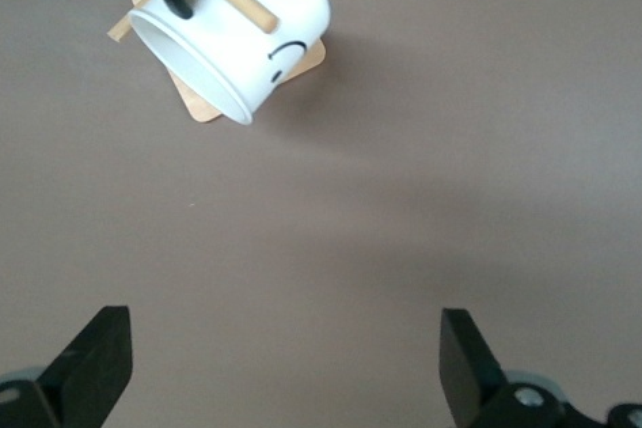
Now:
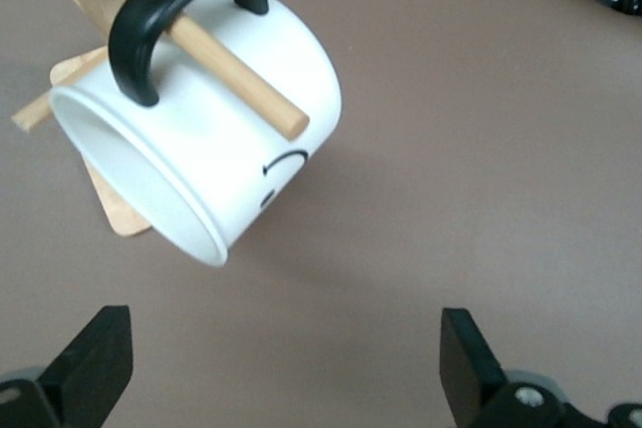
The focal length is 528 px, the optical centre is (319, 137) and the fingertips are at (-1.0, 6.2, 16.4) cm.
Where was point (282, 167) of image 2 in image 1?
[284, 54]
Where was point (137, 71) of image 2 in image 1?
out of view
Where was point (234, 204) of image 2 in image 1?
[251, 82]
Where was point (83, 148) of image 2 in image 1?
[157, 53]
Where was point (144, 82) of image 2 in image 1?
[181, 3]
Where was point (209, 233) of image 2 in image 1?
[238, 103]
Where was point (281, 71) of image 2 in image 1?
out of view
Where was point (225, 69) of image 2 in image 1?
out of view
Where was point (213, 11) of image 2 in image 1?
out of view
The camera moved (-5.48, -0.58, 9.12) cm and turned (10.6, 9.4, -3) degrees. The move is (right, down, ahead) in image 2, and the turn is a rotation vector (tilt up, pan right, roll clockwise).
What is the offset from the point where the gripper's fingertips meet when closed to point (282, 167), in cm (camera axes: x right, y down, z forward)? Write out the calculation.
Match in image 1: (284, 54)
Lens distortion: small
Without the rotation = (284, 54) rotated by (-10.6, -9.4, 3) degrees = (198, 148)
Parallax in x = 198 - 282 = -84 px
Pixels from centre = 198 - 319 = -121 px
Depth = (focal length × move right - pixels from centre × move ahead) / parallax = (528 × (-5.48) - (-121) × 9.12) / (-84) = (-2893.44 - (-1103.52)) / (-84) = -1789.92 / (-84) = 21.3 cm
Right of the camera = (x - centre x) × depth / focal length = (282 - 319) × 21.3 / 528 = -1.5 cm
Down from the camera = (y - centre y) × depth / focal length = (167 - 137) × 21.3 / 528 = 1.2 cm
Offset = (right, down, depth) - fingertips = (-1.5, 1.2, 21.3) - (-1.0, 6.2, 16.4) = (-0.5, -5.0, 4.9) cm
If I closed now, would that point be between the fingertips? no
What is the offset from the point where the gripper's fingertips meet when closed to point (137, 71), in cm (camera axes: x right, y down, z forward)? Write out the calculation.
Match in image 1: out of view, so can't triangulate
Depth ≈ 16.8 cm
Right of the camera = (x - centre x) × depth / focal length = (137 - 319) × 16.8 / 528 = -5.8 cm
Down from the camera = (y - centre y) × depth / focal length = (71 - 137) × 16.8 / 528 = -2.1 cm
Offset = (right, down, depth) - fingertips = (-5.8, -2.1, 16.8) - (-1.0, 6.2, 16.4) = (-4.8, -8.3, 0.4) cm
If I closed now, would that point be between the fingertips? no
